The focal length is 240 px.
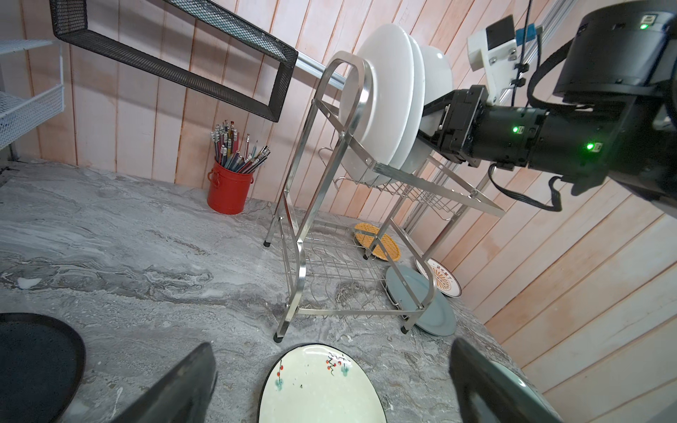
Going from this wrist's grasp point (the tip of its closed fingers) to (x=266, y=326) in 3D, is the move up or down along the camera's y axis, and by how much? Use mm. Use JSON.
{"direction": "down", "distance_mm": 129}

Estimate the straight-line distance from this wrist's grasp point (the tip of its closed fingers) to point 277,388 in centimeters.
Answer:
31.7

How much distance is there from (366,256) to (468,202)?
413 mm

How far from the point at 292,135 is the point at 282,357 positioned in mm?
536

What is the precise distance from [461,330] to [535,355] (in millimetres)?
238

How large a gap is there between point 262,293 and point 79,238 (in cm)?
31.6

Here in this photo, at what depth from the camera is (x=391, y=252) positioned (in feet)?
2.636

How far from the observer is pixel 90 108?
0.495 metres

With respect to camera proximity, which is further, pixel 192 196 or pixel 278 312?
pixel 192 196

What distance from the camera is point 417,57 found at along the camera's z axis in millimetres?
272

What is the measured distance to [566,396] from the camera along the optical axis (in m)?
0.624

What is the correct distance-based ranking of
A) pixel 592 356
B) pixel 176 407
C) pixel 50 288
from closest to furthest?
1. pixel 176 407
2. pixel 50 288
3. pixel 592 356

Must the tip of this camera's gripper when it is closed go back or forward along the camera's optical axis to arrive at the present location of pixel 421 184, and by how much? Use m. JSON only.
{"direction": "forward", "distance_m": 0.208}

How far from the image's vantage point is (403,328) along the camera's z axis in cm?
56.1

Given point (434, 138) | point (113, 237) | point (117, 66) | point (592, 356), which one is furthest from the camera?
point (592, 356)

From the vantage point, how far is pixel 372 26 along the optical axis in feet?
2.023

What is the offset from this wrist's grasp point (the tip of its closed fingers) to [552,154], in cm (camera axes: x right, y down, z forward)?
(21.6, -10.9, 13.6)

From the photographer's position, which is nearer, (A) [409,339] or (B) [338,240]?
(A) [409,339]

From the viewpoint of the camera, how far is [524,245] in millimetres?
747

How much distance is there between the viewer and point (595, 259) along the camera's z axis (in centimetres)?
61.8

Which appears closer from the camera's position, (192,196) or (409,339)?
(409,339)

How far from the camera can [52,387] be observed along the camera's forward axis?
0.826 ft

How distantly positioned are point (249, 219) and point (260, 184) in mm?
140

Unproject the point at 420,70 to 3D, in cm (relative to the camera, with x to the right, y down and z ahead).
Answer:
(10.2, -15.8, 27.1)

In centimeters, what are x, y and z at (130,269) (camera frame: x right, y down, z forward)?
(-33.5, 8.0, 39.4)

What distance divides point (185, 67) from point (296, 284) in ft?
1.665

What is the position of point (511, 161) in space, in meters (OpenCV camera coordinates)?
(0.194, -0.057, 0.256)
